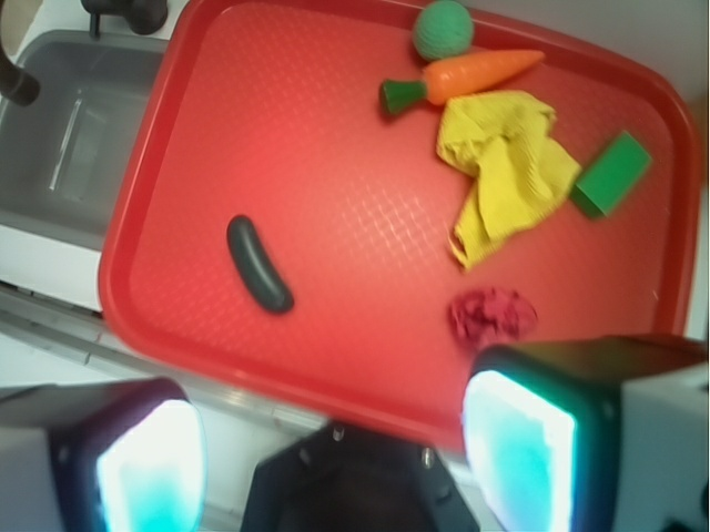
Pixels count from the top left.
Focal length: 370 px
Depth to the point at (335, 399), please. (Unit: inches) 9.4
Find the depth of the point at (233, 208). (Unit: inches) 10.4
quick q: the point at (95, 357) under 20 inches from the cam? Yes
